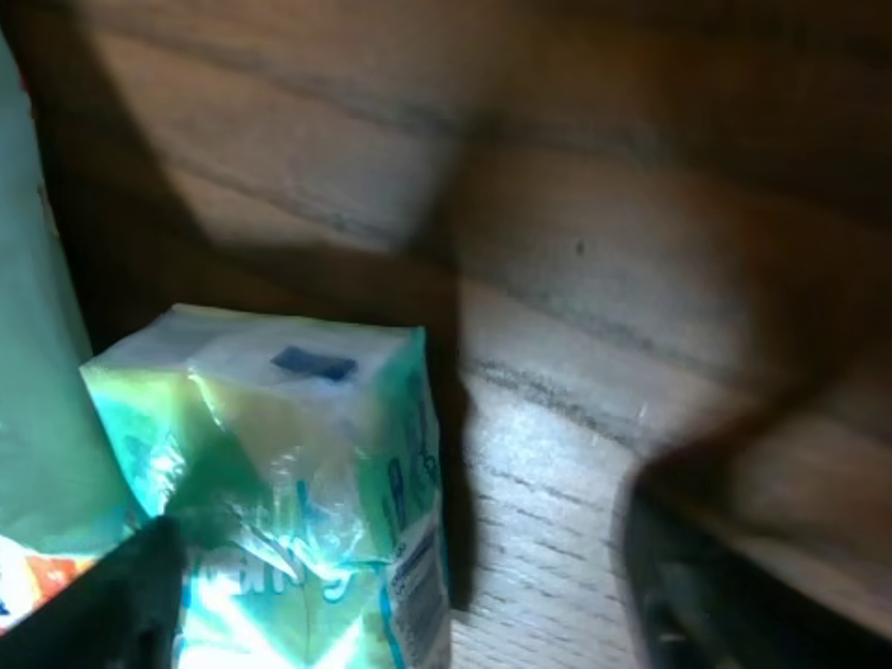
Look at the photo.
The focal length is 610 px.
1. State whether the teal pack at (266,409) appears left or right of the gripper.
left
